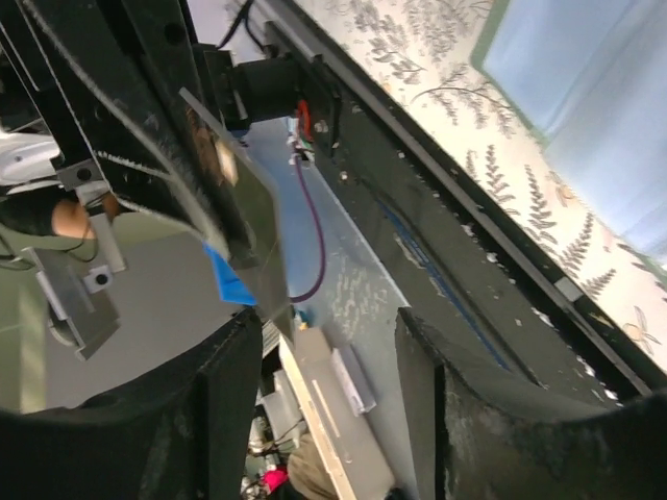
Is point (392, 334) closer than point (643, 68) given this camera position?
No

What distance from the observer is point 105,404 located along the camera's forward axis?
0.068m

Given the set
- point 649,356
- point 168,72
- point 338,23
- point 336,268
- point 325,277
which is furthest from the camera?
point 325,277

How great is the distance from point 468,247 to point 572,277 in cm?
8.2

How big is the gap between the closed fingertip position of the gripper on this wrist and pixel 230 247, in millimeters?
43

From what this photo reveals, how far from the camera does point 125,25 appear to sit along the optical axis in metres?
0.162

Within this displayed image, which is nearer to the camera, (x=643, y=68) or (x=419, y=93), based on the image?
(x=643, y=68)

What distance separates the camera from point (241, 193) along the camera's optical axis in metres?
0.134

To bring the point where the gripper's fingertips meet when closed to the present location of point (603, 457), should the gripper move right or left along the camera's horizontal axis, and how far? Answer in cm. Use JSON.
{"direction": "right", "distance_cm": 2.5}

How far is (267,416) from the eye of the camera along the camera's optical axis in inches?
40.57

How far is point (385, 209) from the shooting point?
0.399m

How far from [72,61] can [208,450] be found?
0.451 ft

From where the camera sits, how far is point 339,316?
0.614m

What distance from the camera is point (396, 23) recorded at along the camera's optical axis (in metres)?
0.314

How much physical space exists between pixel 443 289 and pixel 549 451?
303 millimetres

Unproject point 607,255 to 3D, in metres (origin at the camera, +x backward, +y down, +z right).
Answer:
(-0.212, 0.003, 0.129)

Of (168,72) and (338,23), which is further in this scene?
(338,23)

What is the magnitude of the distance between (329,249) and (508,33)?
37.2 centimetres

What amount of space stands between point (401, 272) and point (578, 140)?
0.699 feet

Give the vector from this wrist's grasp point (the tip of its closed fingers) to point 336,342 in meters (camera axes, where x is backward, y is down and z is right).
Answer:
(-0.515, 0.116, 0.005)

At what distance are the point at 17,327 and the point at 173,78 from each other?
3.651 meters

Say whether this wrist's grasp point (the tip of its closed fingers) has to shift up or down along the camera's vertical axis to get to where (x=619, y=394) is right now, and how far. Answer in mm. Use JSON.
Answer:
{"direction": "down", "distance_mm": 54}

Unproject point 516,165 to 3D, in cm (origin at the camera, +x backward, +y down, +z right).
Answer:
(-24.9, -4.7, 10.1)

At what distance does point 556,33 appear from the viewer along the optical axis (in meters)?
0.204

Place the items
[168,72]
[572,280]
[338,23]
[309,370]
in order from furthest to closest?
[309,370] > [338,23] > [572,280] > [168,72]

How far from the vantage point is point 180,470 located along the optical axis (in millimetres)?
67

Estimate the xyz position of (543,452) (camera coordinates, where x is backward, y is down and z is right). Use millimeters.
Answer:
(-48, 22, 23)
